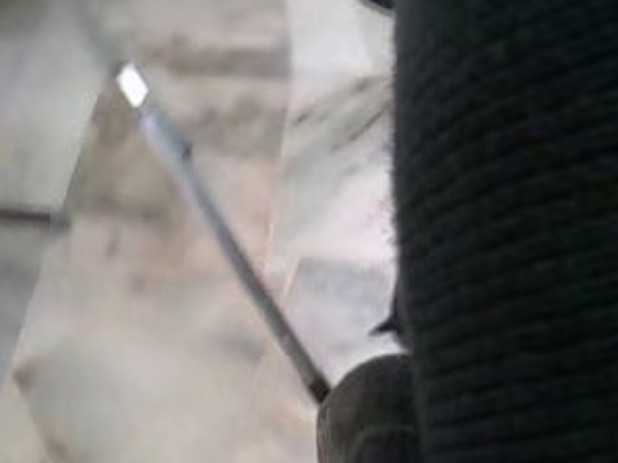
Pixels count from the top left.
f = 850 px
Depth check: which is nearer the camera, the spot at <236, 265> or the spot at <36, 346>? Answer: spot at <236, 265>
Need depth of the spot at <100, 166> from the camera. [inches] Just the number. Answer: 46.6
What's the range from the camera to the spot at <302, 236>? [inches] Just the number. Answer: 40.0
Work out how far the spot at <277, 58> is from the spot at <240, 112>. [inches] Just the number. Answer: 4.0
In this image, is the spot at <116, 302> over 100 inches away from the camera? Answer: No.
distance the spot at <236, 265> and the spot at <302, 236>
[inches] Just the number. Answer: 8.0
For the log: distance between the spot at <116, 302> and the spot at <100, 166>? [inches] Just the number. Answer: 9.1
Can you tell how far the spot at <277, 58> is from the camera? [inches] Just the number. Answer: 47.5
